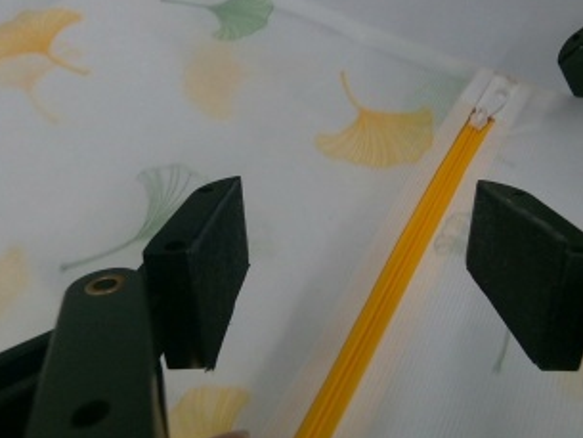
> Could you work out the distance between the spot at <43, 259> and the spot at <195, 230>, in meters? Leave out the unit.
0.112
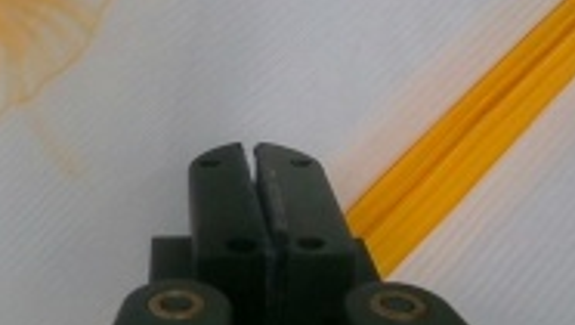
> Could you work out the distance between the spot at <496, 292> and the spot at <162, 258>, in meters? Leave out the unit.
0.059
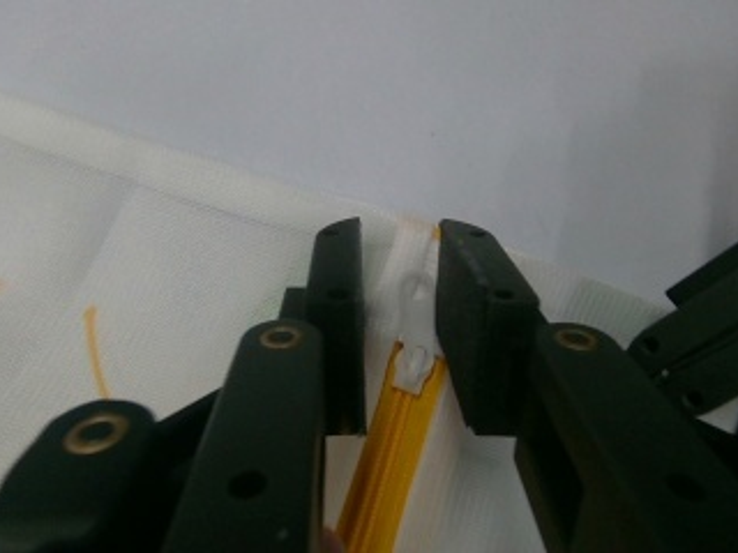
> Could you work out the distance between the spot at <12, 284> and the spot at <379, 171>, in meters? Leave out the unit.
0.087
